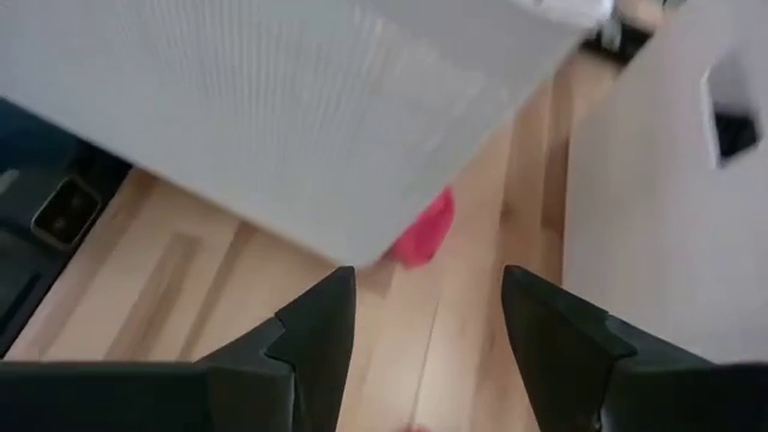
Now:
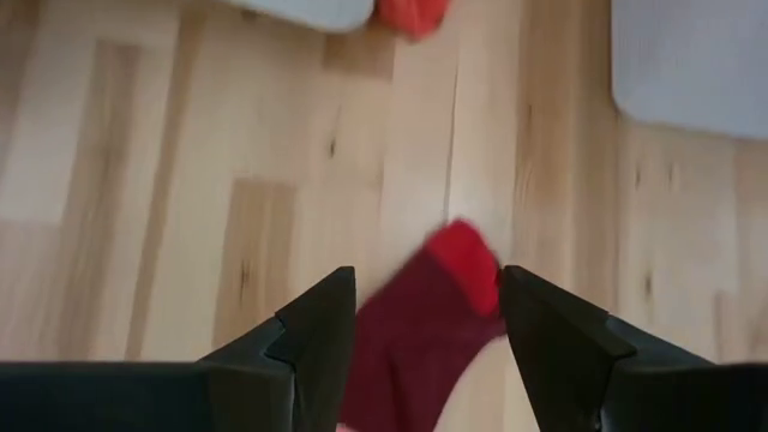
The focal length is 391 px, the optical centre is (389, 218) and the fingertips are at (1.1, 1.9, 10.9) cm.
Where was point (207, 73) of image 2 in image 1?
[244, 272]
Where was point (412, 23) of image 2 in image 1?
[408, 255]
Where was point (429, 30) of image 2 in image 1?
[421, 262]
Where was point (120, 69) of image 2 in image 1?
[183, 257]
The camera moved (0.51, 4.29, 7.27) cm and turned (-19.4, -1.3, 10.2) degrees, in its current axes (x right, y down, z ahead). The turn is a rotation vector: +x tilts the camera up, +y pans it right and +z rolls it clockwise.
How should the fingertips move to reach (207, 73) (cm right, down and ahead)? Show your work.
In image 1: (244, 272)
Lens distortion: small
Corrected for the turn = (244, 272) rotated by (19.4, 1.3, -10.2) degrees = (254, 163)
Disparity in y = 163 - 73 = 90 px
Pixels from centre = 163 - 218 = -55 px
Depth = (focal length × move down - pixels from centre × move ahead) / disparity = (391 × 4.29 - (-55) × 7.27) / 90 = (1677.39 - (-399.85)) / 90 = 2077.24 / 90 = 23.1 cm
Right of the camera ≈ -10.9 cm
Down from the camera ≈ -8.7 cm
Offset = (right, down, depth) - fingertips = (-10.9, -8.7, 23.1) - (1.1, 1.9, 10.9) = (-12.0, -10.6, 12.2) cm
Between the fingers? no
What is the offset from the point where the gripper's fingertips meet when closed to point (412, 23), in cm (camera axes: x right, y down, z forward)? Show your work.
In image 1: (408, 255)
Lens distortion: small
Corrected for the turn = (408, 255) rotated by (19.4, 1.3, -10.2) degrees = (412, 116)
Disparity in y = 116 - 23 = 93 px
Pixels from centre = 116 - 218 = -102 px
Depth = (focal length × move down - pixels from centre × move ahead) / disparity = (391 × 4.29 - (-102) × 7.27) / 93 = (1677.39 - (-741.54)) / 93 = 2418.93 / 93 = 26.0 cm
Right of the camera = (x - centre x) × depth / focal length = (412 - 389) × 26.0 / 391 = 1.5 cm
Down from the camera = (y - centre y) × depth / focal length = (23 - 218) × 26.0 / 391 = -13.0 cm
Offset = (right, down, depth) - fingertips = (1.5, -13.0, 26.0) - (1.1, 1.9, 10.9) = (0.4, -14.9, 15.1) cm
Between the fingers? no
